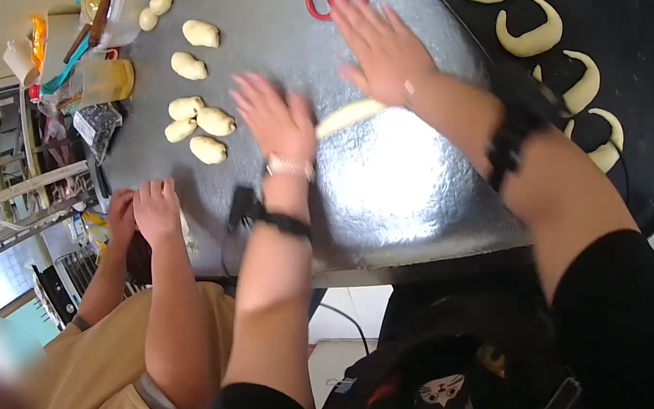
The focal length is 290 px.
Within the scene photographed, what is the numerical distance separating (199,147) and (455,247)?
447 mm

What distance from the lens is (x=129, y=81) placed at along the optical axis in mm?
505

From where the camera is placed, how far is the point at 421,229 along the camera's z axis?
40.5cm

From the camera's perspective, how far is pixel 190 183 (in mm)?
532

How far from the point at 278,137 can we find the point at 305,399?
1.075 feet

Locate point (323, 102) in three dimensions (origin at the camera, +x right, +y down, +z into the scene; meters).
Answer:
(-0.005, -0.143, 0.389)

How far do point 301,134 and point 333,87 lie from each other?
0.265 ft

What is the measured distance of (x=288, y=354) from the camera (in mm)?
285

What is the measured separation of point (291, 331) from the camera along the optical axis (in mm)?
309

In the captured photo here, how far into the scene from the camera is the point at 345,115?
1.253 ft

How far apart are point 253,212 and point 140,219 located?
0.852 ft

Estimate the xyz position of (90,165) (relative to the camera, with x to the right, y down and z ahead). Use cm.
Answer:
(-79.2, -12.8, 72.3)

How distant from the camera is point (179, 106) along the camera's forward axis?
1.486 feet

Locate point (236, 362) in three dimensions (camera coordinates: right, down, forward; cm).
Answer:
(-9.8, 17.2, 27.1)

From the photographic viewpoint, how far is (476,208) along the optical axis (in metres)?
0.363

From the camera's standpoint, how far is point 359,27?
297 millimetres
